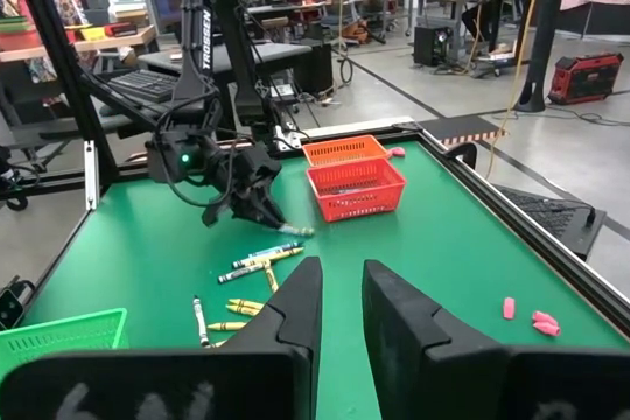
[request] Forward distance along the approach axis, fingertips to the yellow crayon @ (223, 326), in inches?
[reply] About 11.1 in
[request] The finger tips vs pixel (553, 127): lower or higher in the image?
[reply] Lower
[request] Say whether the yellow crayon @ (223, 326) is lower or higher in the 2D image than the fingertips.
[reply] Lower
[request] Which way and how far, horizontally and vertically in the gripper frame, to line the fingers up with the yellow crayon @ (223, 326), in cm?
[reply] 11.5 cm left; 24.6 cm down
